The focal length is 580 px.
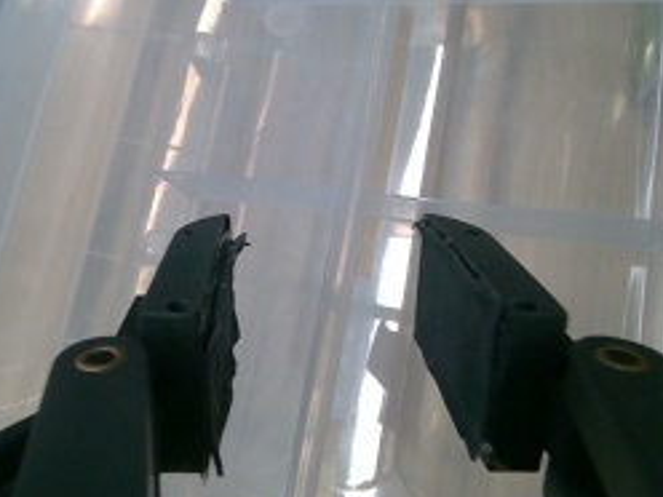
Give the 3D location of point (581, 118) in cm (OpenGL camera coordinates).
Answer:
(12.7, 6.7, -31.1)

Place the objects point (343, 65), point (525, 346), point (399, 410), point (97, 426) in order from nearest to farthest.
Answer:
point (97, 426) < point (525, 346) < point (399, 410) < point (343, 65)

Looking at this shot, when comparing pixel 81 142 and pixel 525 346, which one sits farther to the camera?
pixel 81 142

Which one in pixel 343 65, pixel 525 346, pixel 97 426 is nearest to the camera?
pixel 97 426

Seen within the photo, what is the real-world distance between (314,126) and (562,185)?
138 mm

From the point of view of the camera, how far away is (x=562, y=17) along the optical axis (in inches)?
12.80

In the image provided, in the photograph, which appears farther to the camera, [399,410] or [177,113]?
[177,113]

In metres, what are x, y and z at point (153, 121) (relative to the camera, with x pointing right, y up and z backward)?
(-0.117, 0.083, -0.369)

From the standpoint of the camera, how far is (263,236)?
33.4 cm

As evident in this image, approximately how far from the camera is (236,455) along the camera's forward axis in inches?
12.22

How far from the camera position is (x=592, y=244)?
0.297 meters

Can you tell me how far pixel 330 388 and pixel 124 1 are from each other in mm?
303

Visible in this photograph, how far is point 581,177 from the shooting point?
1.000ft

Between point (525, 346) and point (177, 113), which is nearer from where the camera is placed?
point (525, 346)

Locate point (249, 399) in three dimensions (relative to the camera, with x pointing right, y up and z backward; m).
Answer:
(-0.045, -0.082, -0.315)

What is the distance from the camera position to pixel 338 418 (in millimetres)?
305

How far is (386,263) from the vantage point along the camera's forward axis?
0.316 metres

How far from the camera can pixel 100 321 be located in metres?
0.344

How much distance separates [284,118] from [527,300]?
0.286m

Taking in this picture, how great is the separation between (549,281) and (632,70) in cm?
11.8

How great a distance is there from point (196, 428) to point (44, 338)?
317 mm

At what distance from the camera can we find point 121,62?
0.385 meters

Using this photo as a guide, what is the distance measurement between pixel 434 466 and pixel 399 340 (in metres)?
0.062
